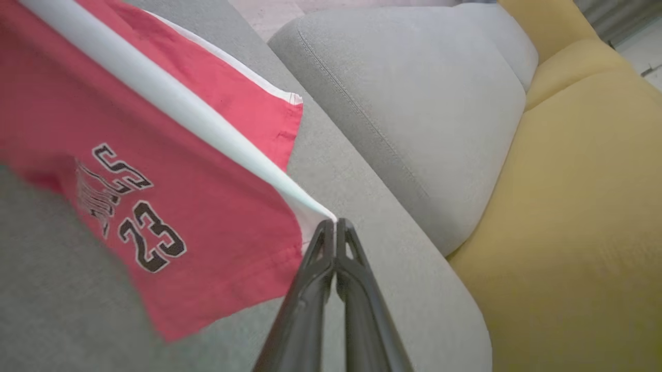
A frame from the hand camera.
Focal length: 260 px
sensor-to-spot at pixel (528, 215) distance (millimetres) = 469
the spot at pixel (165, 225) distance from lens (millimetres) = 138
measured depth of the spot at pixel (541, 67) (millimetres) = 1554
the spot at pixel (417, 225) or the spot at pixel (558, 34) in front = spot at pixel (417, 225)
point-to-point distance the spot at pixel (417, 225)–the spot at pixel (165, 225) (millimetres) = 331
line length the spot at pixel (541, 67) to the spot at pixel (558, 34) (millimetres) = 474
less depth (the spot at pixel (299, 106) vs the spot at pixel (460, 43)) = spot at pixel (299, 106)
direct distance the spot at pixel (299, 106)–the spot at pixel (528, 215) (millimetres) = 457
